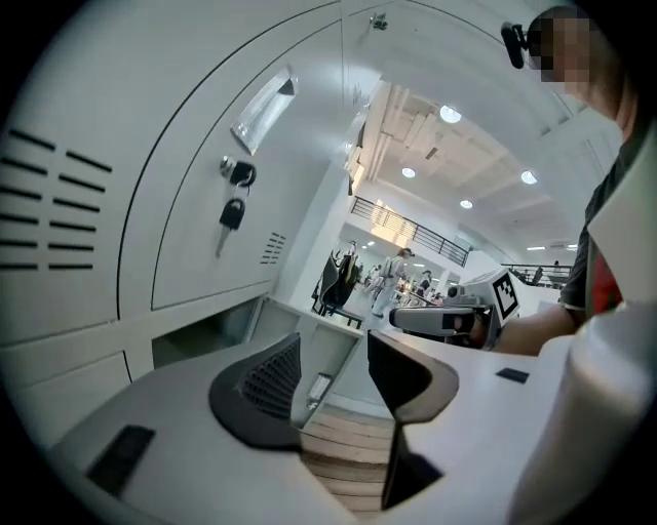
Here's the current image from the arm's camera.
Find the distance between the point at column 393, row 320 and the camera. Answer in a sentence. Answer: The camera sees the point at column 393, row 320 at a depth of 18.3 centimeters.
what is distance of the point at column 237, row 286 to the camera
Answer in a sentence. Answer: Seen from the camera, the point at column 237, row 286 lies at a depth of 20.9 centimeters.
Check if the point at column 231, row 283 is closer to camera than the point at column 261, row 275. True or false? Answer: True
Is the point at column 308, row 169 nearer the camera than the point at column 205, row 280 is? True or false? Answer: False
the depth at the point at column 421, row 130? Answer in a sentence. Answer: The photo places the point at column 421, row 130 at a depth of 317.7 centimeters.
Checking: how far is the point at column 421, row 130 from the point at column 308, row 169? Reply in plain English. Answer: Straight-line distance, the point at column 421, row 130 to the point at column 308, row 169: 520.1 centimeters.
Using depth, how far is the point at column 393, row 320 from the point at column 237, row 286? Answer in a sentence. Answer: Between the point at column 393, row 320 and the point at column 237, row 286, the distance is 22.3 centimeters.
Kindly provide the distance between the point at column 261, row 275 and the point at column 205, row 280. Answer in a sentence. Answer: The distance separating the point at column 261, row 275 and the point at column 205, row 280 is roughly 13.1 centimeters.
